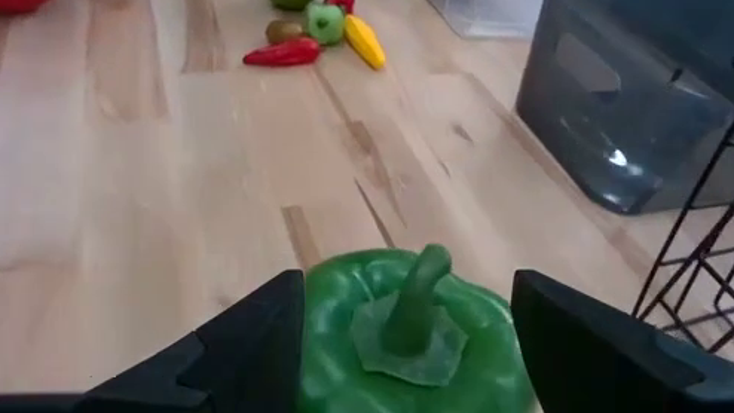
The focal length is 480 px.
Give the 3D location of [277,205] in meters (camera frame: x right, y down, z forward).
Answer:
(-0.044, 0.000, 0.240)

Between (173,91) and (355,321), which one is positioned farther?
(173,91)

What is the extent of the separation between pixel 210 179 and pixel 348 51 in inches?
6.69

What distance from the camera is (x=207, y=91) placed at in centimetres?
30.1

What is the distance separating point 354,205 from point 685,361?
0.192m

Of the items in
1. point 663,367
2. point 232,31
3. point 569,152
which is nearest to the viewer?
point 663,367

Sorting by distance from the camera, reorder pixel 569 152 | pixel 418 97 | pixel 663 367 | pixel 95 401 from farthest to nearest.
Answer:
pixel 418 97
pixel 569 152
pixel 663 367
pixel 95 401

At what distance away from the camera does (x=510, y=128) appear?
0.324m

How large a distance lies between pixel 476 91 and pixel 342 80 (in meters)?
0.098

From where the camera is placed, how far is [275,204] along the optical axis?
0.791ft

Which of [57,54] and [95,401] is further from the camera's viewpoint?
[57,54]

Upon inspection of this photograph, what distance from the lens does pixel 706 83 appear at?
0.390 meters

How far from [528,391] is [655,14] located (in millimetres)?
341

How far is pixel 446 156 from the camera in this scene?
0.290 meters

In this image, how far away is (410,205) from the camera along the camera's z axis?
0.255 meters

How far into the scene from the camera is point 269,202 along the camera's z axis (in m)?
0.241

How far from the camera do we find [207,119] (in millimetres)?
280

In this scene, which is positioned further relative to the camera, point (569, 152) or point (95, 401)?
point (569, 152)

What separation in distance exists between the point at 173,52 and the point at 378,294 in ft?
0.886

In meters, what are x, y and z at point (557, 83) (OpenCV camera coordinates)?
(0.117, -0.075, 0.294)

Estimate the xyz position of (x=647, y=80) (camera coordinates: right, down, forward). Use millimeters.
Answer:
(137, -61, 233)

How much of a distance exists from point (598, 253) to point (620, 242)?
1.9 centimetres

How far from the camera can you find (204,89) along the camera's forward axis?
0.300 metres
